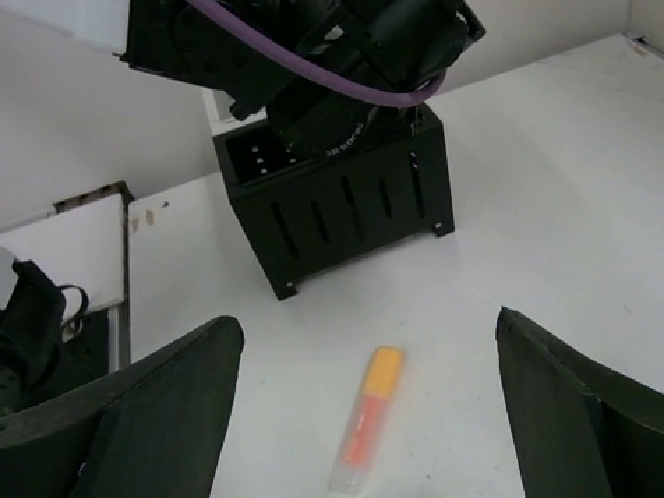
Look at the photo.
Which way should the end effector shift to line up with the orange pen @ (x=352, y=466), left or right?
left
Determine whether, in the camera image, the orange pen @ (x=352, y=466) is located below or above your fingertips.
below
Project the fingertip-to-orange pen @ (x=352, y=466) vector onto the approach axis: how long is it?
roughly 5.7 centimetres
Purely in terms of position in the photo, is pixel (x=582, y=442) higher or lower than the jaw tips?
lower
